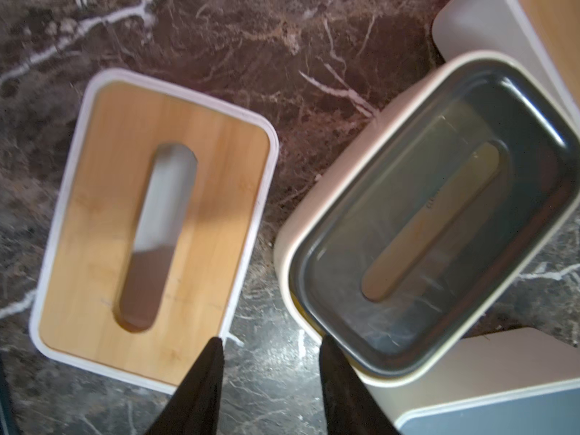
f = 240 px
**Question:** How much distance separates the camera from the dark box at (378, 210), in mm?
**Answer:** Depth: 154 mm.

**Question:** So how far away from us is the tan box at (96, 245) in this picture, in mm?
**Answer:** That's 148 mm.

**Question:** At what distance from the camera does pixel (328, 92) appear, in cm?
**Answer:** The depth is 21.1 cm.

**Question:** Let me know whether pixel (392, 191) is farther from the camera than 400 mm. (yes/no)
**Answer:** No.

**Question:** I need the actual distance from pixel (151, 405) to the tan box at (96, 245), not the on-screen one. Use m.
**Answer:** My estimate is 0.160 m.

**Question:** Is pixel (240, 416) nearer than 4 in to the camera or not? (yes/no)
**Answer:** No.

